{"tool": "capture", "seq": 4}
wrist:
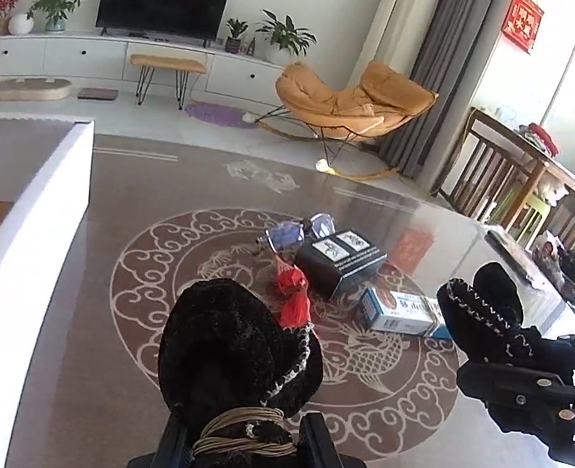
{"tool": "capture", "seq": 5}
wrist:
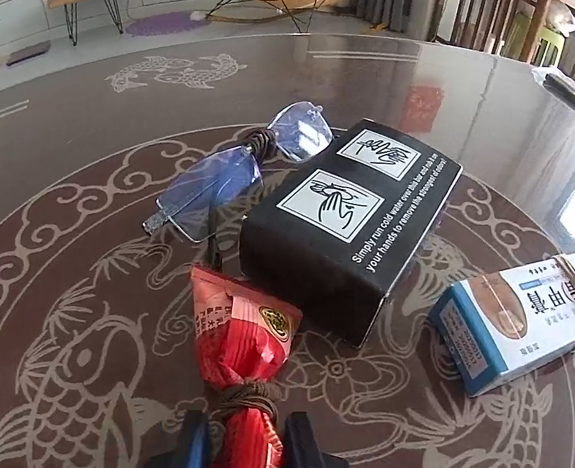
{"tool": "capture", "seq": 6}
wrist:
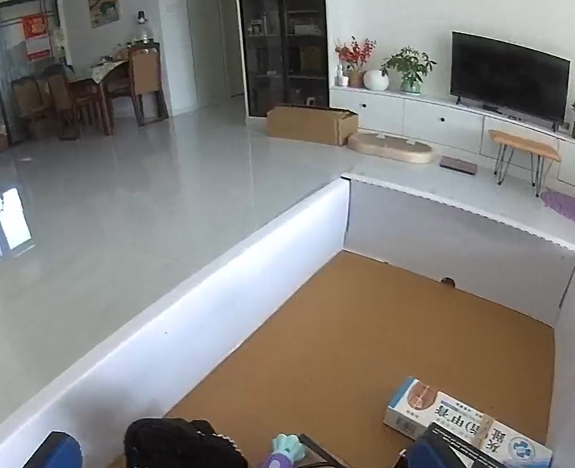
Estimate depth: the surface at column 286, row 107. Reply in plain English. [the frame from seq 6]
Around 9.8 ft.
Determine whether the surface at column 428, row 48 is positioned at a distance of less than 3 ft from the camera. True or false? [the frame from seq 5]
True
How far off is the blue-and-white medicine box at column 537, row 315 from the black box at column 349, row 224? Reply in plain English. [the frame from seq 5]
0.3 ft
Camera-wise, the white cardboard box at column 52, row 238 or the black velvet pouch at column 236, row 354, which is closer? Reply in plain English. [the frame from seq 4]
The black velvet pouch is closer.
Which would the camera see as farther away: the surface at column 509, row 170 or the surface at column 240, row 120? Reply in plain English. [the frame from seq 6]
The surface at column 240, row 120 is more distant.
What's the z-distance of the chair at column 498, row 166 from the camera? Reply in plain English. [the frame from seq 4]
Somewhere near 7.2 ft.
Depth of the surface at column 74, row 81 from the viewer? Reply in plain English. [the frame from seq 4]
7.9 ft or so.
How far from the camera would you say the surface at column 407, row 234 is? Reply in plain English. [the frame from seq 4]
That's 2.0 ft.
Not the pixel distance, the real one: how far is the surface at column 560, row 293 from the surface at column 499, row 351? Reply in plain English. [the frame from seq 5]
I get 0.2 ft.
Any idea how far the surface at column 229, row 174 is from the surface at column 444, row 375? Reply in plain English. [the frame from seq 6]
7.3 ft
